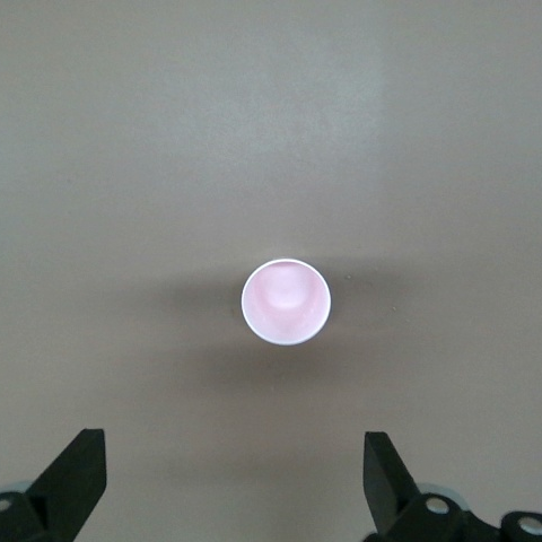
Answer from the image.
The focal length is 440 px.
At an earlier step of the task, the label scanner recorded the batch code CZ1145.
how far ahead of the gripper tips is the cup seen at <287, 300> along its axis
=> 0.286 meters
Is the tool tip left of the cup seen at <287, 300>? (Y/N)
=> Y
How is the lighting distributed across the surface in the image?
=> The lighting is soft and uneven, with a diffuse bright area towards the top and blurred shadows around the middle.
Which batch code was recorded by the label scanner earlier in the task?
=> CZ1145
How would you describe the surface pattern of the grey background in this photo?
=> The surface is plain and largely smooth, with no distinct printed pattern.
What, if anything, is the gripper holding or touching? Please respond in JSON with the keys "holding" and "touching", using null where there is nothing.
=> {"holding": null, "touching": null}
